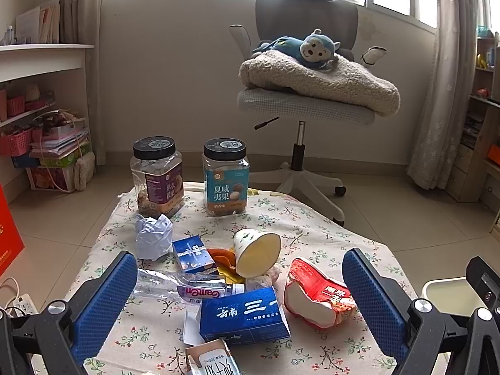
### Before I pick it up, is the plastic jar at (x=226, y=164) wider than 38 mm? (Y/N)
Y

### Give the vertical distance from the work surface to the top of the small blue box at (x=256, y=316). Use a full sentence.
The top of the small blue box at (x=256, y=316) is 68 mm above the work surface.

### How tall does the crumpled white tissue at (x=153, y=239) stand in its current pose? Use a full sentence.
The crumpled white tissue at (x=153, y=239) rises 66 mm from the work surface.

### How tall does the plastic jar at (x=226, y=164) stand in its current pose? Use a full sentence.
The plastic jar at (x=226, y=164) stands 154 mm high.

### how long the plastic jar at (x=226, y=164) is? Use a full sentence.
The estimated length of the plastic jar at (x=226, y=164) is 174 mm.

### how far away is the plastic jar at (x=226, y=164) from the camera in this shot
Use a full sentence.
The camera is separated from the plastic jar at (x=226, y=164) by 528 mm.

